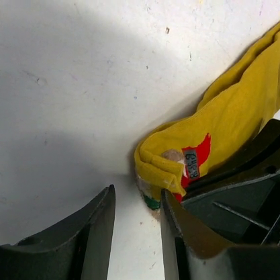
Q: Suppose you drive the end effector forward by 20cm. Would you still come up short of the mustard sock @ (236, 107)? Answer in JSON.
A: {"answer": false}
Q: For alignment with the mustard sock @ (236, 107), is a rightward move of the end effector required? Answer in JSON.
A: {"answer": true}
